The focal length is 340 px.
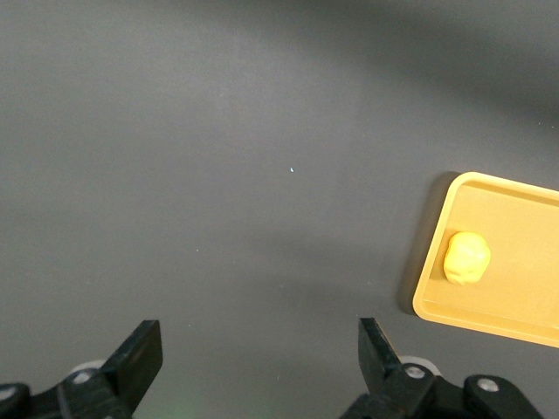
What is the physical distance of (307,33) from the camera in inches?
20.68

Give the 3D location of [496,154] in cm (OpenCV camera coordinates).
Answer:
(35.7, -9.9, 55.9)

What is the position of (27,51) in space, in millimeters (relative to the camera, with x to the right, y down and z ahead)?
(-402, -256, 530)

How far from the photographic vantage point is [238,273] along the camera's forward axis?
601 millimetres

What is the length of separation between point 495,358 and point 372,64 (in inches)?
22.81

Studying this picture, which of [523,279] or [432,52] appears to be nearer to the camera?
[432,52]

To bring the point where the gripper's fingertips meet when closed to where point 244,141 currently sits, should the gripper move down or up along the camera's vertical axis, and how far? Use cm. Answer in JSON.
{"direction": "up", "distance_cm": 18.0}

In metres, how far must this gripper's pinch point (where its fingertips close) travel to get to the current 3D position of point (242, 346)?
0.503

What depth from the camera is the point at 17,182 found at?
570mm

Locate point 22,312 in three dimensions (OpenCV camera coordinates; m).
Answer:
(-0.477, 0.182, 0.616)

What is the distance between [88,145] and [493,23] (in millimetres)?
676

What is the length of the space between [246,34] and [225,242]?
33.9cm

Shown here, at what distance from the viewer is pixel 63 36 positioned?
20.71 inches

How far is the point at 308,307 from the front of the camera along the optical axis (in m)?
0.613

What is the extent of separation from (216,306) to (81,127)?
0.381m

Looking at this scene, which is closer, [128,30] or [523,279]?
[128,30]

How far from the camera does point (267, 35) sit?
526mm

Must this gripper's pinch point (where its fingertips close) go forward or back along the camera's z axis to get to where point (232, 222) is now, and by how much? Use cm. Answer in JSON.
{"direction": "forward", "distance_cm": 41.9}

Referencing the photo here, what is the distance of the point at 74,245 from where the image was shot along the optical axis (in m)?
0.592

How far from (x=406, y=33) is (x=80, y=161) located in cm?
56.8

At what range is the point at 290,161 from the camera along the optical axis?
563 mm

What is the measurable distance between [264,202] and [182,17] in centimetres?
31.7

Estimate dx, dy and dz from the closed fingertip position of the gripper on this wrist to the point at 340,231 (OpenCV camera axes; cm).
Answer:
(11.0, -3.0, 42.2)

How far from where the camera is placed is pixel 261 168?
56.6cm
